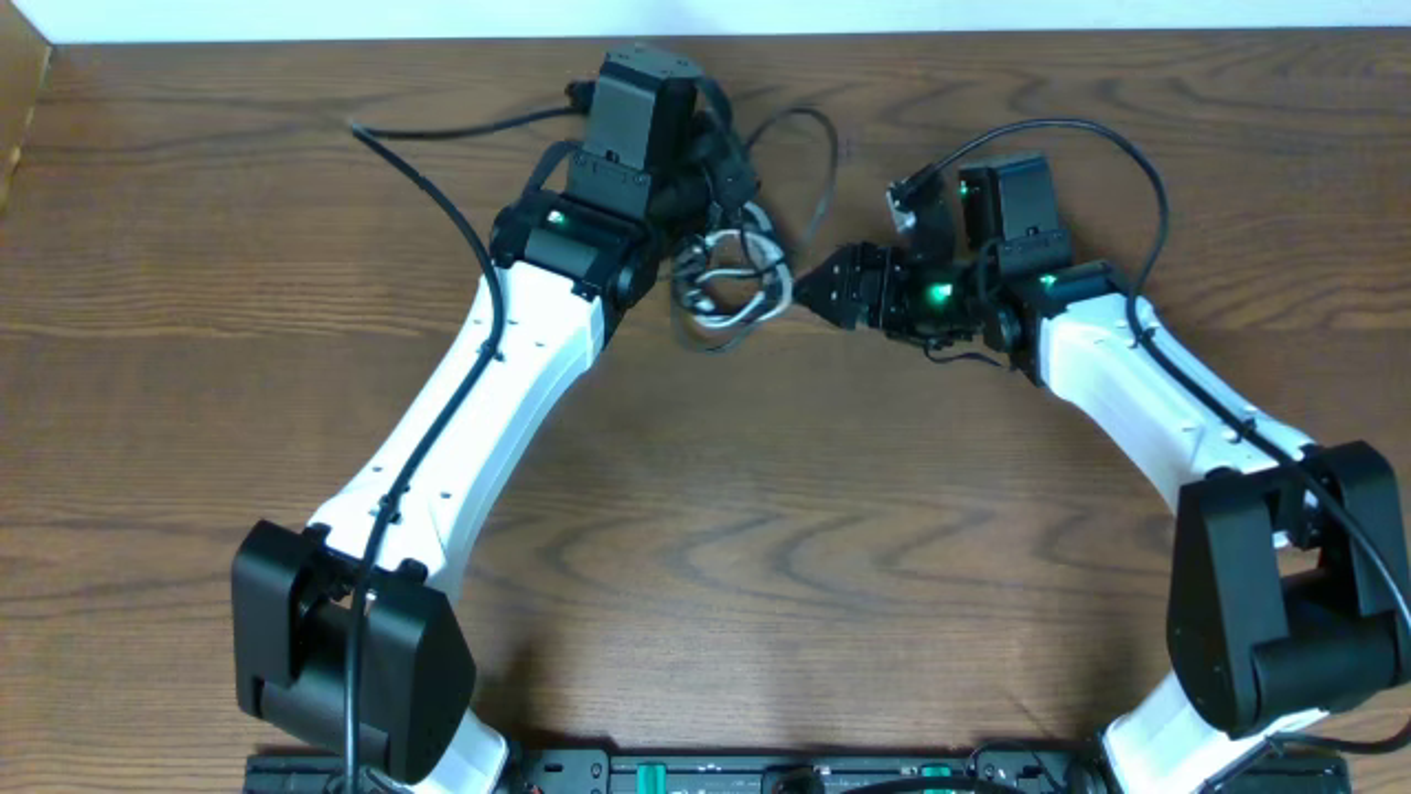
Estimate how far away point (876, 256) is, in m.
0.78
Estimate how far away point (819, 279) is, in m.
0.81
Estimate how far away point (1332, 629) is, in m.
0.46
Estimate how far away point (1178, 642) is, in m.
0.51
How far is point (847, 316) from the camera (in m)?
0.77
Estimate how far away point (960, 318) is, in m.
0.74
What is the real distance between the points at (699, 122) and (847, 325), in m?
0.20
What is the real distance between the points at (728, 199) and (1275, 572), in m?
0.40
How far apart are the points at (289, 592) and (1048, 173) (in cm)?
52.6
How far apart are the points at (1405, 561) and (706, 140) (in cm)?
45.7
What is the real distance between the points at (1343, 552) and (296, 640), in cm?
50.1
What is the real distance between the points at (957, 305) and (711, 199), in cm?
20.7
